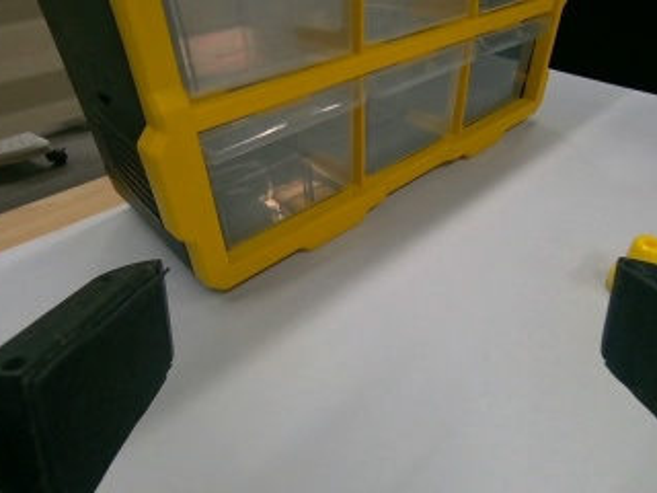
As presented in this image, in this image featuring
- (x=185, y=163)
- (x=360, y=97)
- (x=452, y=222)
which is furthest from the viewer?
(x=452, y=222)

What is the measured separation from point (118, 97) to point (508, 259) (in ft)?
0.843

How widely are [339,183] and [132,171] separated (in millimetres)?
137

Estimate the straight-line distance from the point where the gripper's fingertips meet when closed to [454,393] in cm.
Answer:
14.0

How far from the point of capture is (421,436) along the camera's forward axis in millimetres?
208

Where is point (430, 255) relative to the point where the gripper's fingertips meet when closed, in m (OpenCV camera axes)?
(0.058, -0.001, 0.194)

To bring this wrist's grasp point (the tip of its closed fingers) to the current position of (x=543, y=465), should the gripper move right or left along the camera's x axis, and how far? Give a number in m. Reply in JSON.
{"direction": "right", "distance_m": 0.083}

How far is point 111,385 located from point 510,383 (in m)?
0.209

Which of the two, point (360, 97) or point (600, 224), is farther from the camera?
point (600, 224)

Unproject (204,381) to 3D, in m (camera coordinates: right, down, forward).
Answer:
(-0.066, 0.071, 0.237)

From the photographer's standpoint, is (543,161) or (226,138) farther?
(543,161)

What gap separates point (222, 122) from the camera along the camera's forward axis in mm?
227

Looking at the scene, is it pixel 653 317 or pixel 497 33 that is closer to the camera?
pixel 653 317

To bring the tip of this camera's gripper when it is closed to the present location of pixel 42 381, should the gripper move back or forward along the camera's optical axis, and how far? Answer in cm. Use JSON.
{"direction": "back", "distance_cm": 5.7}

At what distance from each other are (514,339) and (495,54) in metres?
0.266

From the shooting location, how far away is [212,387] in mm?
234

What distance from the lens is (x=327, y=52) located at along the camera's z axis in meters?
0.258

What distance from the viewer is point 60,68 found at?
111.6 cm

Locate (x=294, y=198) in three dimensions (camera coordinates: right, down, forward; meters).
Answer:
(-0.023, -0.032, 0.300)

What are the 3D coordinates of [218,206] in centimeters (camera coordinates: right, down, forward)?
(-6.3, -2.3, 25.9)

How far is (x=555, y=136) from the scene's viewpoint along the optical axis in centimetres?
43.7

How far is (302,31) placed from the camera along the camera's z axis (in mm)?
241

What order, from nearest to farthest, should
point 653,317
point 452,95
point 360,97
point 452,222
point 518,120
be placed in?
point 653,317 < point 360,97 < point 452,222 < point 452,95 < point 518,120

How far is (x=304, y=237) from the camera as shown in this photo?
30.1cm

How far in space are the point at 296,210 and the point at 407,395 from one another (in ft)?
0.469

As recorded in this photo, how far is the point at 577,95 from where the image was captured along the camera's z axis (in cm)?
51.6

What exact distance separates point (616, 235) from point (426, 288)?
0.155 metres
